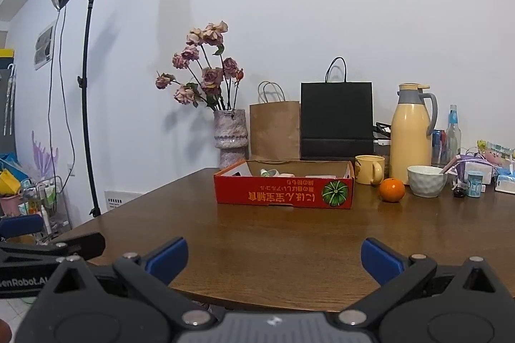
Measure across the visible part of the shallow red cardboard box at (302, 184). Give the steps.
Physical span ~ 32.6 cm
Edges: (214, 183), (353, 185)
Span in the image = sqrt((353 - 214)**2 + (185 - 183)**2) = 139 px
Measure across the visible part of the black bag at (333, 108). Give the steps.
Physical span ~ 25.2 cm
Edges: (300, 108), (372, 108)
Span in the image = 372 - 300 = 72 px
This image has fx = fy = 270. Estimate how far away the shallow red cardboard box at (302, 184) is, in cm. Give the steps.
Distance from the camera = focal length * physical span / span in the image = 270 * 32.6 / 139 = 63.3 cm
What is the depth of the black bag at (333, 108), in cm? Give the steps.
Distance from the camera = focal length * physical span / span in the image = 270 * 25.2 / 72 = 94.5 cm
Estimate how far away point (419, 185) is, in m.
0.62
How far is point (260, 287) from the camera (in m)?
0.32
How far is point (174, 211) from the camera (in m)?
0.60
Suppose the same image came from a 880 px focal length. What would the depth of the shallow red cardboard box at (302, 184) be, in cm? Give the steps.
Distance from the camera = focal length * physical span / span in the image = 880 * 32.6 / 139 = 206.4 cm
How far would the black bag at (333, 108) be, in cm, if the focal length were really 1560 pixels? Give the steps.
Distance from the camera = focal length * physical span / span in the image = 1560 * 25.2 / 72 = 546.0 cm
